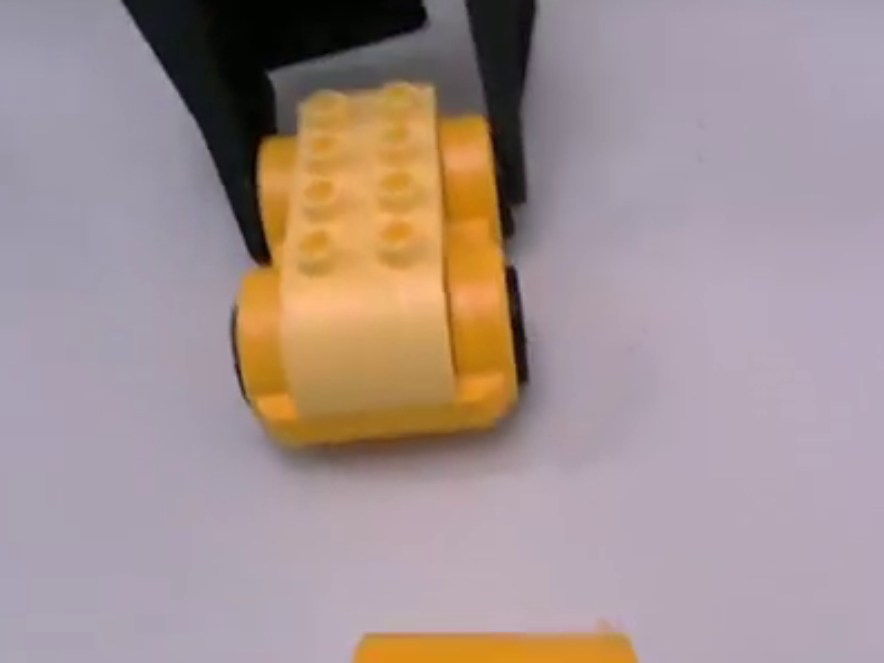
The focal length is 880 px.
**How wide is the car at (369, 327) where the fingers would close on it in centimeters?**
It measures about 5.5 cm.

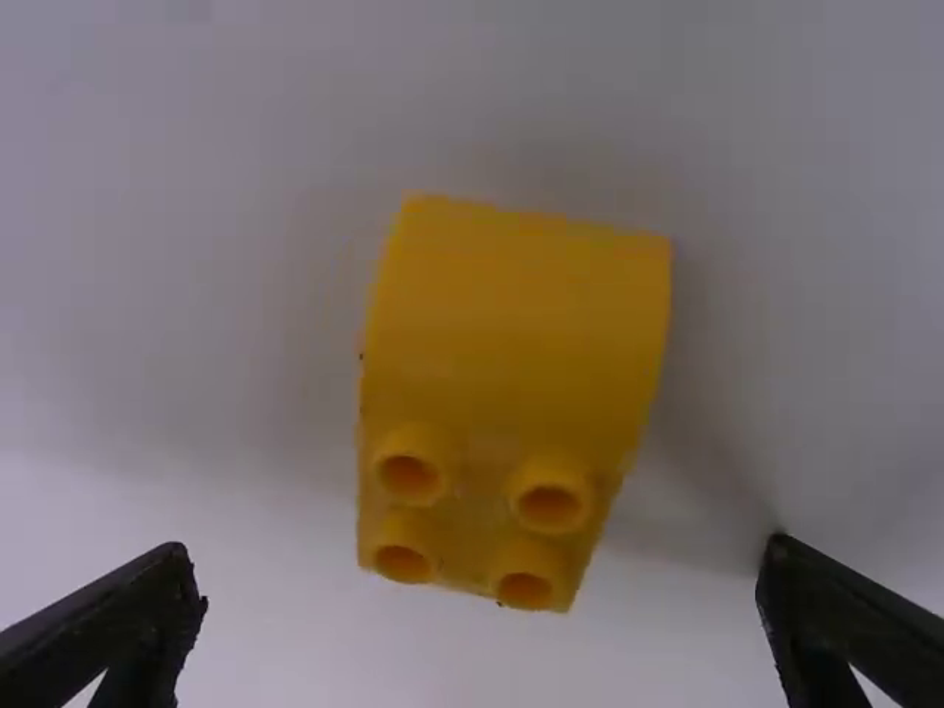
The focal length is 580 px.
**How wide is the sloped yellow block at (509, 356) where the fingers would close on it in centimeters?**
It measures about 3.0 cm.

